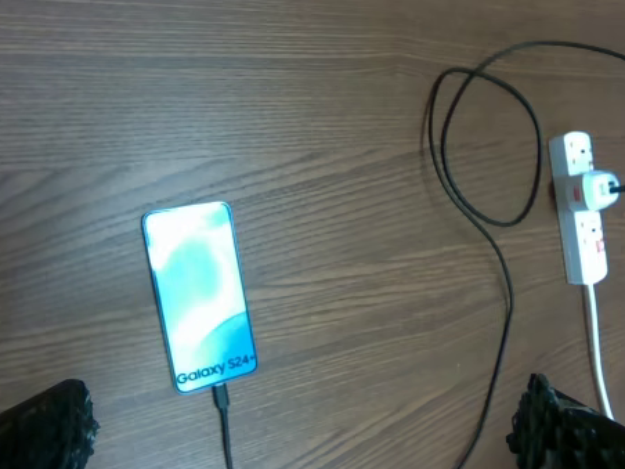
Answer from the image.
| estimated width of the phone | 73 mm |
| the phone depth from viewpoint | 390 mm |
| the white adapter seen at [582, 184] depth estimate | 571 mm |
